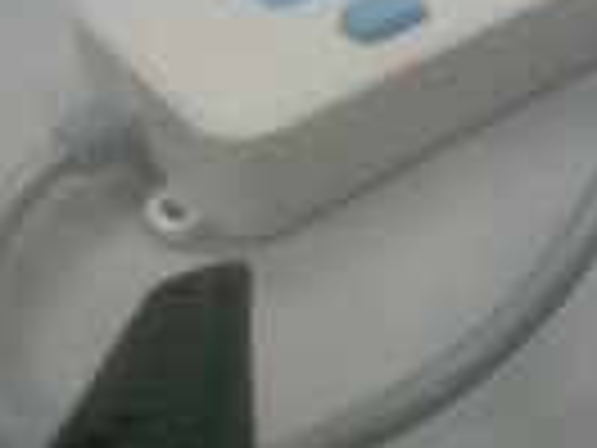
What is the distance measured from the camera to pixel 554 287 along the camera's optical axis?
0.156m

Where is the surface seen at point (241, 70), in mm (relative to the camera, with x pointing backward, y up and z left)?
(-200, 31, 11)

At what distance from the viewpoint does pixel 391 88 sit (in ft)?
0.656

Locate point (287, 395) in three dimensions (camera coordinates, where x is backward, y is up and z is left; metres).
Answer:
(-0.179, -0.032, 0.002)

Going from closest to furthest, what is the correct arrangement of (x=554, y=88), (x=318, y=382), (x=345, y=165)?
1. (x=318, y=382)
2. (x=345, y=165)
3. (x=554, y=88)

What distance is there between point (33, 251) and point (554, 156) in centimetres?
11.6

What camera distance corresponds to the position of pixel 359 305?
19.3cm

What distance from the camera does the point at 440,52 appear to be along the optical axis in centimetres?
20.3

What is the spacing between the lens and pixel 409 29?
0.683ft

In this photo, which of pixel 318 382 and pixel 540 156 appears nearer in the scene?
pixel 318 382

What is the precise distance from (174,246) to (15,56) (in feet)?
0.274

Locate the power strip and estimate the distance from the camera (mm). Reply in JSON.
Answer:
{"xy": [427, 2], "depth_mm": 215}

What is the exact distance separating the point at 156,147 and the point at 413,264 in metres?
0.059

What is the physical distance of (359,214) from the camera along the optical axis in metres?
0.211

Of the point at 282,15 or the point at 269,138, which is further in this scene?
the point at 282,15

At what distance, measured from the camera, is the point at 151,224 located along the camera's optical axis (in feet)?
0.678

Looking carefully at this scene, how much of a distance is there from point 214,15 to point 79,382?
0.083 meters

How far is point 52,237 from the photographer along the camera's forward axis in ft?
0.688

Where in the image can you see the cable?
(540, 291)
